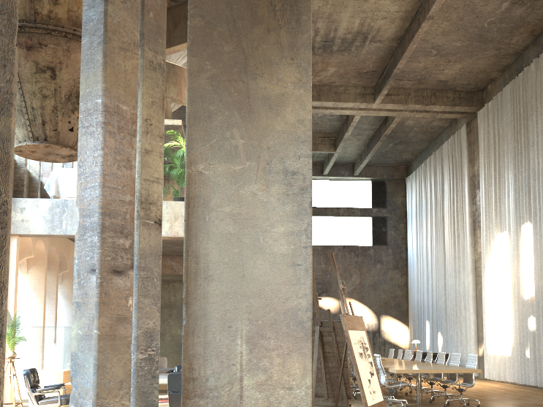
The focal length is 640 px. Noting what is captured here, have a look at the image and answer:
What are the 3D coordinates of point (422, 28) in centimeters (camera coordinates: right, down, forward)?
(367, -421, 1604)

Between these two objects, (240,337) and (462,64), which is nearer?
(240,337)

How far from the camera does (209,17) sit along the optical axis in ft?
19.3

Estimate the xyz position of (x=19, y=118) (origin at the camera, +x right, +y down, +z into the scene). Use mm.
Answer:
(-3033, -1003, 8037)

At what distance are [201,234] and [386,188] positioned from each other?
25.5 m

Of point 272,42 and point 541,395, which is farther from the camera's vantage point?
point 541,395

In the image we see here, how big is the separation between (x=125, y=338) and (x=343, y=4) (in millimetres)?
13092

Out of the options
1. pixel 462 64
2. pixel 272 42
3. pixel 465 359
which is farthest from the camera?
pixel 465 359

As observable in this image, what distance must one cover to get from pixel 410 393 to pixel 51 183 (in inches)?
370

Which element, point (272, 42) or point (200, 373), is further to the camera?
point (272, 42)

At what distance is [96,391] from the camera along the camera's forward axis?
4.45 meters

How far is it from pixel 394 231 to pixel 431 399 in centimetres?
1742

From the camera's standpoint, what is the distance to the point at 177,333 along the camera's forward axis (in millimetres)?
27985

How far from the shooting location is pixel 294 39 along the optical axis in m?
5.90

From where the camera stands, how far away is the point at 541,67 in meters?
16.9

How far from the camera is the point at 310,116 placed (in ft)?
18.9

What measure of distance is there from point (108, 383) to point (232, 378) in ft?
3.68

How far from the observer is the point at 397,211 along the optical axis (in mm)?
30065

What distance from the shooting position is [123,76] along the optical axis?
5054mm

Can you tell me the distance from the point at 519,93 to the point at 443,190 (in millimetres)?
6648

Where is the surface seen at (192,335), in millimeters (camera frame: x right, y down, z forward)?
(-660, 1104, 5307)

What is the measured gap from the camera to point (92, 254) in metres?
4.68

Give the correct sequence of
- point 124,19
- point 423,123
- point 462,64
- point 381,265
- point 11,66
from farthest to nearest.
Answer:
point 381,265 > point 423,123 > point 462,64 > point 124,19 > point 11,66
